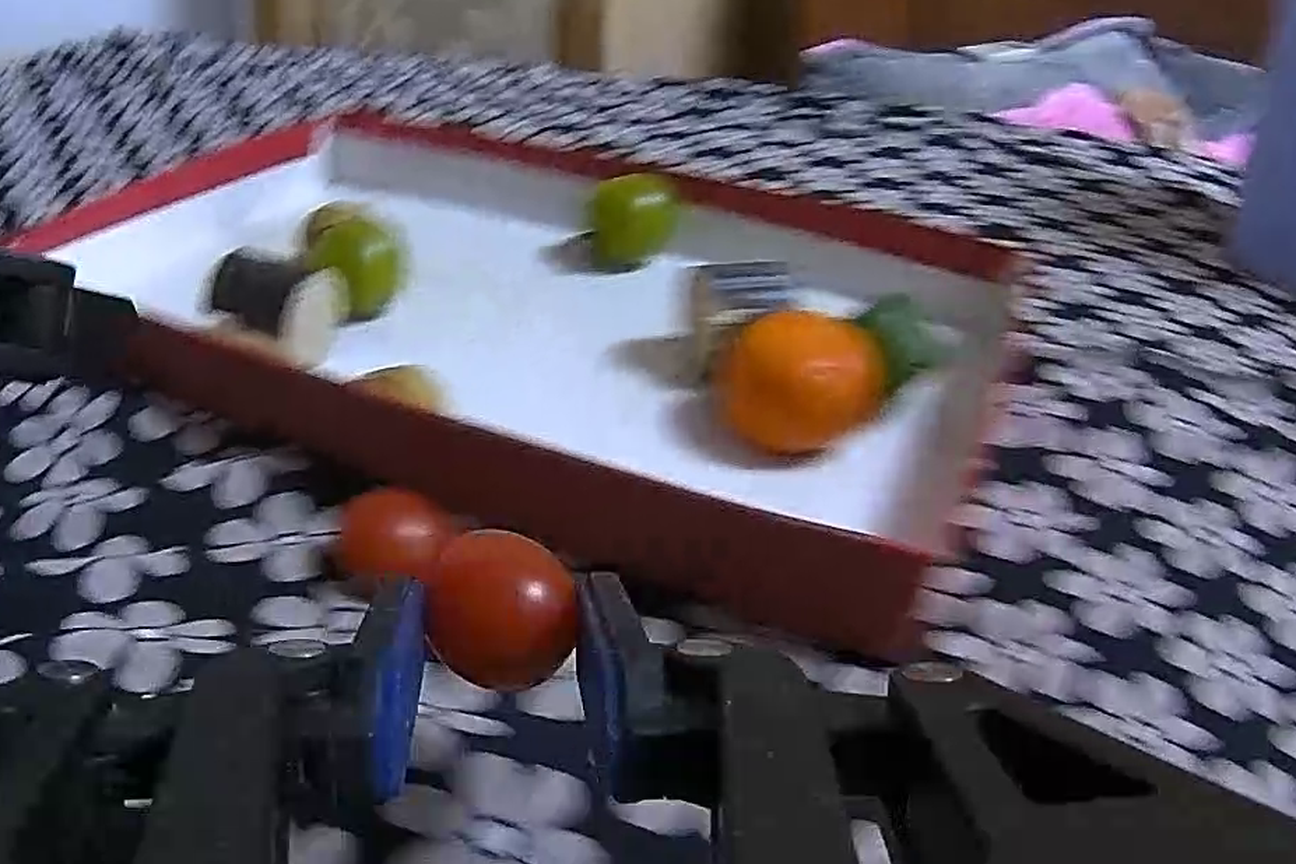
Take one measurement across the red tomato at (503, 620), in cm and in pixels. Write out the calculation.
True span: about 2.2 cm
Edge pixels: (503, 530), (503, 692)
Span in the image = 692 - 530 = 162 px
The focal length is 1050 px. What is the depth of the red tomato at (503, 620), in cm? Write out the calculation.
Depth = focal length * true span / span in the image = 1050 * 2.2 / 162 = 14.3 cm
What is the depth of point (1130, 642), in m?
0.211
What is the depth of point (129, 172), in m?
0.548
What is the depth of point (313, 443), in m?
0.282
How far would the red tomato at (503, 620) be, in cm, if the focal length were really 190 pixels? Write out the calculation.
Depth = focal length * true span / span in the image = 190 * 2.2 / 162 = 2.6 cm
